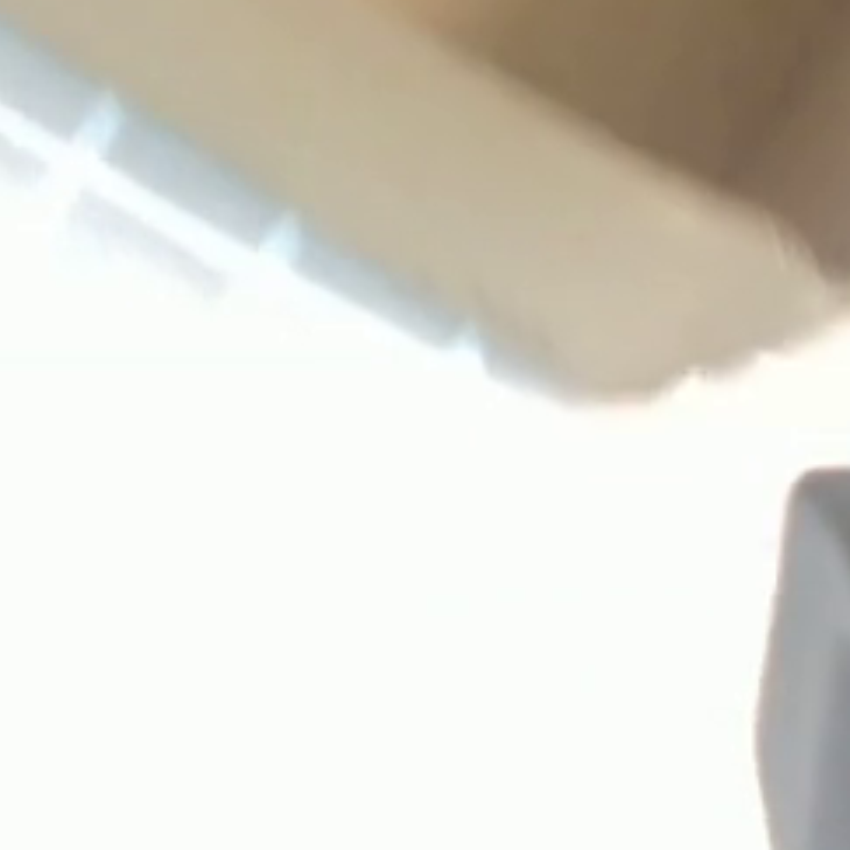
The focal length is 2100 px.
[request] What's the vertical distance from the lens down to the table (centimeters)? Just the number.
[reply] 43.8
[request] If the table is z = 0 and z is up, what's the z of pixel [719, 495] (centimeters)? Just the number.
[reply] 0.0
